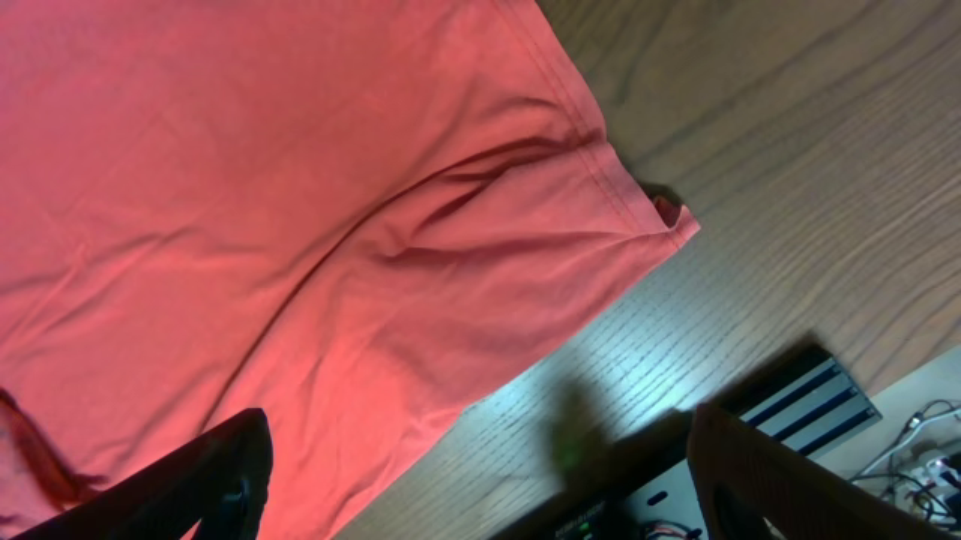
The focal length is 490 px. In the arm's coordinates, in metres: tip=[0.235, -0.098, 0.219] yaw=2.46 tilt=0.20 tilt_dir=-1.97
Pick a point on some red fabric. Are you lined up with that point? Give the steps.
Red fabric: pixel (328, 216)
Spot straight below the gripper: (498, 239)
Error right in the image ≈ -0.113 m
Error up in the image ≈ 0.012 m
Image right, in the arm's axes = (cos(yaw), sin(yaw)) = (cos(2.46), sin(2.46)) = (-0.777, 0.630)
Image up, in the arm's axes = (-sin(yaw), cos(yaw)) = (-0.630, -0.777)
Move = error right · image right + error up · image up = -0.113 · (-0.777, 0.630) + 0.012 · (-0.630, -0.777) = (0.080, -0.081) m
New position = tip + move = (0.235, -0.098) + (0.080, -0.081) = (0.315, -0.179) m
Distance to move = √(0.080² + (-0.081)²) = 0.114 m
Lined up (within 0.02 m)? 0.114 ≥ 0.02, so no
